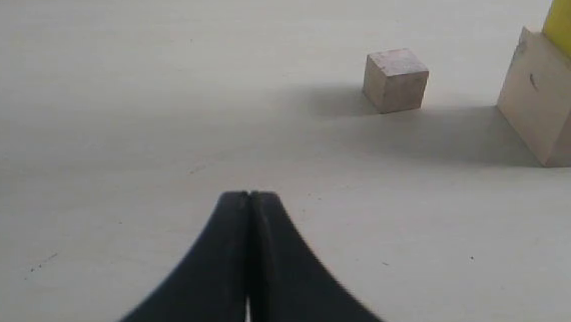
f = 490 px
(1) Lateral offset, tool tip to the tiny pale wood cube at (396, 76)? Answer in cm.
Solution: right: 12.2 cm
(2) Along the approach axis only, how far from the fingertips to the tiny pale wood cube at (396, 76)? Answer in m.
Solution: about 0.295 m
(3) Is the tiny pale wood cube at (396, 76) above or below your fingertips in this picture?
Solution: above
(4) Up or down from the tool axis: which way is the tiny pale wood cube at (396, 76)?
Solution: down
